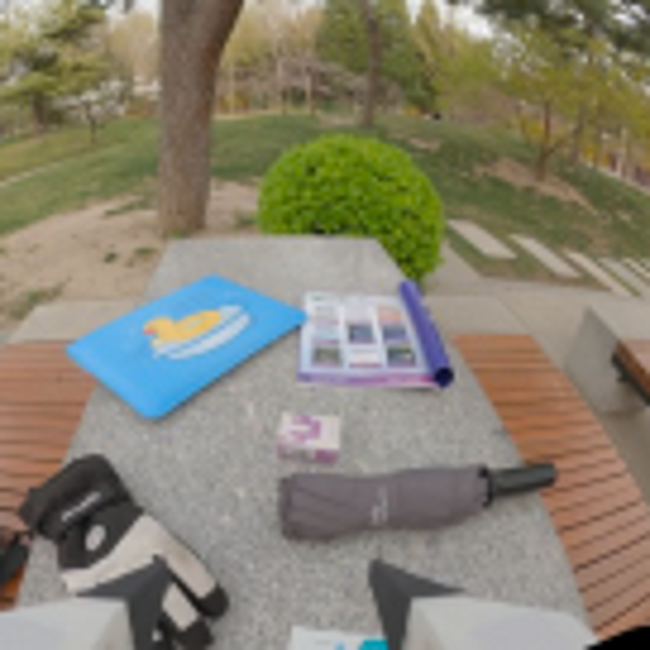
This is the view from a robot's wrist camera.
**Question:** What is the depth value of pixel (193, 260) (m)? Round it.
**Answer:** 1.00 metres.

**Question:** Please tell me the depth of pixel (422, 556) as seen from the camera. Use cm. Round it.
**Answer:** 36 centimetres.

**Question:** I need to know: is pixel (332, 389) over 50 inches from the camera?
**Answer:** Nope.

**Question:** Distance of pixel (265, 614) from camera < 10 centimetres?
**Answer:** Nope.

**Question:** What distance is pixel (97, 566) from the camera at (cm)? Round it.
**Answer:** 28 centimetres.

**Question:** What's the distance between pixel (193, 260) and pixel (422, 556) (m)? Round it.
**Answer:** 0.86 metres.

